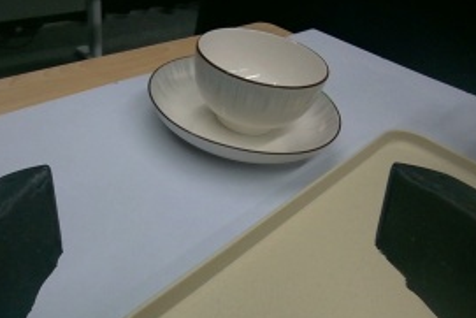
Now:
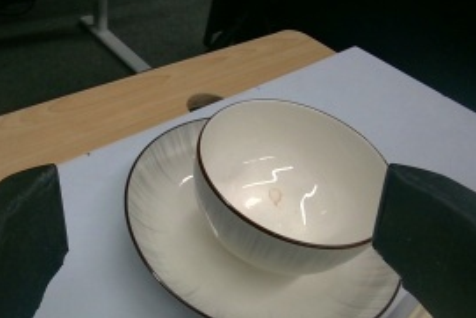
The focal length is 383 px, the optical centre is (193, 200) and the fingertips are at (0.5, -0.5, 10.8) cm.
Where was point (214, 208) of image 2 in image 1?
[217, 82]
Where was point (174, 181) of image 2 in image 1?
[180, 93]
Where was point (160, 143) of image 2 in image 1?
[168, 68]
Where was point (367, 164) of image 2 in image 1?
[316, 67]
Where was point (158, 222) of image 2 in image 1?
[172, 112]
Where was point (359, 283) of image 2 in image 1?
[313, 130]
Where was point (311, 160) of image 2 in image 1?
[277, 69]
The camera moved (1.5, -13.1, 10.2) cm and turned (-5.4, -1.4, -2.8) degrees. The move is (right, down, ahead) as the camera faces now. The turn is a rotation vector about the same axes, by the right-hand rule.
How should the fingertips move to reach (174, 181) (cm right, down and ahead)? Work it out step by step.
In image 1: (180, 93)
Lens distortion: small
With the camera's turn undone = (180, 93) rotated by (5.4, 1.4, 2.8) degrees = (195, 53)
Parallax in y = 53 - 181 = -128 px
Pixels from centre = 53 - 200 = -147 px
Depth = (focal length * move down - pixels from centre * move ahead) / parallax = (383 * (-13.1) - (-147) * 10.2) / (-128) = (-5017.3 - (-1499.4)) / (-128) = -3517.9 / (-128) = 27.5 cm
Right of the camera = (x - centre x) * depth / focal length = (174 - 193) * 27.5 / 383 = -1.4 cm
Down from the camera = (y - centre y) * depth / focal length = (181 - 200) * 27.5 / 383 = -1.4 cm
From the fingertips = (right, down, depth) - fingertips = (-1.4, -1.4, 27.5) - (0.5, -0.5, 10.8) = (-1.9, -0.9, 16.7) cm
Would the fingertips close on that exact spot? no
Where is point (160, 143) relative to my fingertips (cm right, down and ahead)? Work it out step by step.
In image 1: (168, 68)
Lens distortion: small
With the camera's turn undone = (168, 68) rotated by (5.4, 1.4, 2.8) degrees = (184, 25)
Parallax in y = 25 - 143 = -118 px
Pixels from centre = 25 - 200 = -175 px
Depth = (focal length * move down - pixels from centre * move ahead) / parallax = (383 * (-13.1) - (-175) * 10.2) / (-118) = (-5017.3 - (-1785)) / (-118) = -3232.3 / (-118) = 27.4 cm
Right of the camera = (x - centre x) * depth / focal length = (160 - 193) * 27.4 / 383 = -2.4 cm
Down from the camera = (y - centre y) * depth / focal length = (143 - 200) * 27.4 / 383 = -4.1 cm
From the fingertips = (right, down, depth) - fingertips = (-2.4, -4.1, 27.4) - (0.5, -0.5, 10.8) = (-2.9, -3.6, 16.6) cm
Would the fingertips close on that exact spot? no
